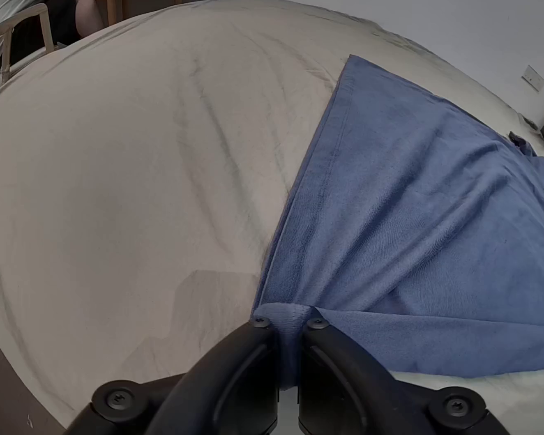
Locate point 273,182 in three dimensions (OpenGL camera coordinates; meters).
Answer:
(0.001, 0.027, -0.180)

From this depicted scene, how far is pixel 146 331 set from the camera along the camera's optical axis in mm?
114

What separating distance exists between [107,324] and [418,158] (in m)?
0.308

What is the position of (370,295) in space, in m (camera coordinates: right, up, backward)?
(0.062, -0.052, -0.137)

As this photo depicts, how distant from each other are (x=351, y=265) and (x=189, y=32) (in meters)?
0.533

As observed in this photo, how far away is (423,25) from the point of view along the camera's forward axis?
72.8cm

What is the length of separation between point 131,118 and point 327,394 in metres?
0.272

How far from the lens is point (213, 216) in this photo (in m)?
0.158

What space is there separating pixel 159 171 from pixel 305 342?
6.37 inches

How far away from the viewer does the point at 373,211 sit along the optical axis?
168 mm

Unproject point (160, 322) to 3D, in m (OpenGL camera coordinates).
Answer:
(-0.065, -0.061, -0.119)

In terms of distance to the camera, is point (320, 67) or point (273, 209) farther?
point (320, 67)

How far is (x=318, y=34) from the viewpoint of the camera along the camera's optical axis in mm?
480

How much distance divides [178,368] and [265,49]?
445 millimetres

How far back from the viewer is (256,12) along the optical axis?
1.882 ft

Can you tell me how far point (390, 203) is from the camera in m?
0.178

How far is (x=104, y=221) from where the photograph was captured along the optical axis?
0.145 meters

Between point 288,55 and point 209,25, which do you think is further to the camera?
point 209,25

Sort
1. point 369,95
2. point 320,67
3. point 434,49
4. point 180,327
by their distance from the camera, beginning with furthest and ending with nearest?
point 434,49, point 320,67, point 369,95, point 180,327

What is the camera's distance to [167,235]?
0.147 m

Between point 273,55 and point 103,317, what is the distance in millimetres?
405

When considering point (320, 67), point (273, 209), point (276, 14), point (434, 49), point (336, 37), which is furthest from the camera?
point (434, 49)

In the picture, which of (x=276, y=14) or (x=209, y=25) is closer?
(x=209, y=25)
